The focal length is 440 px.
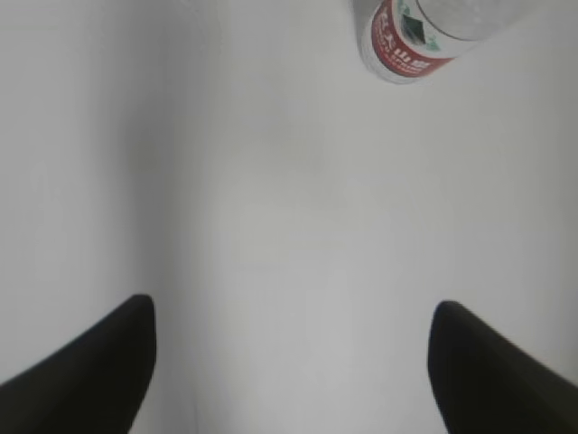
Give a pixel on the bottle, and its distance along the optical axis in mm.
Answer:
(433,37), 258 mm

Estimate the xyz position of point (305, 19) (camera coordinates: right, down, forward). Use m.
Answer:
(0.013, -0.145, 0.354)

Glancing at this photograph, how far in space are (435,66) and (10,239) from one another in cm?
33.7

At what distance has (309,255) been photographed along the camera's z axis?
1.170 feet

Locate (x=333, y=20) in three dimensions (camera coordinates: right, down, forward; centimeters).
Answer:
(3.5, -14.5, 35.5)

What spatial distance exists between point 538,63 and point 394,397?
0.965ft

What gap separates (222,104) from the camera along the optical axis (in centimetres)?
35.1

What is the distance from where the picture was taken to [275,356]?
0.357m

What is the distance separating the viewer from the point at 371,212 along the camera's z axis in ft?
1.177

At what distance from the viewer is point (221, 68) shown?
350mm

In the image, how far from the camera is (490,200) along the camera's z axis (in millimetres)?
363

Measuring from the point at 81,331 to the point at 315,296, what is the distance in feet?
0.605

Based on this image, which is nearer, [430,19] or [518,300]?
[430,19]

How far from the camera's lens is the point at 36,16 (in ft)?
1.123

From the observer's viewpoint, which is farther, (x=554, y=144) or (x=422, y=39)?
(x=554, y=144)

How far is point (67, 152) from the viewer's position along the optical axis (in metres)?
0.345

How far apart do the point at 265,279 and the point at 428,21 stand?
0.217m

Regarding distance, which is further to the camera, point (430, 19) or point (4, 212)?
point (4, 212)
